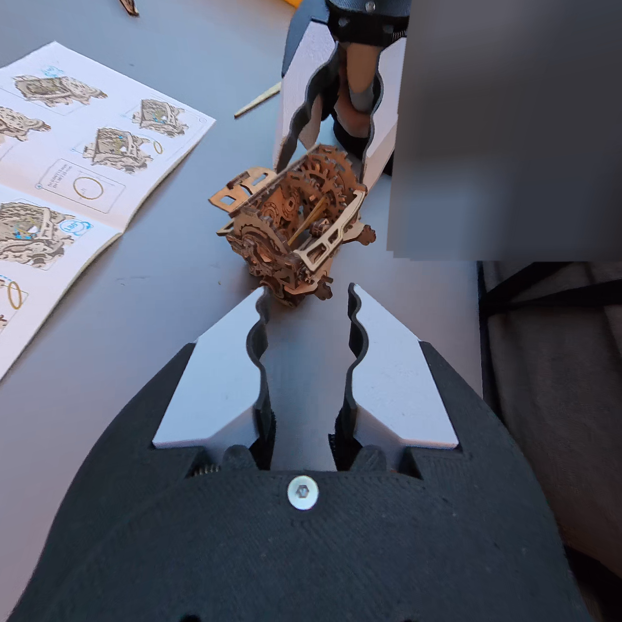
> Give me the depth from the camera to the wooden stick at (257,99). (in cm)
About 27.7 cm.
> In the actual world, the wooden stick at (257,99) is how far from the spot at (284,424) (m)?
About 0.319 m.
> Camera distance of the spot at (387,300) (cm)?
About 22.7 cm.
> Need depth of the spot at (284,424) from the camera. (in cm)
About 16.3 cm.
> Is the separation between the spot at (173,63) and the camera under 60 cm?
Yes.
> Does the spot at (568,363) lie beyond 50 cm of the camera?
No.
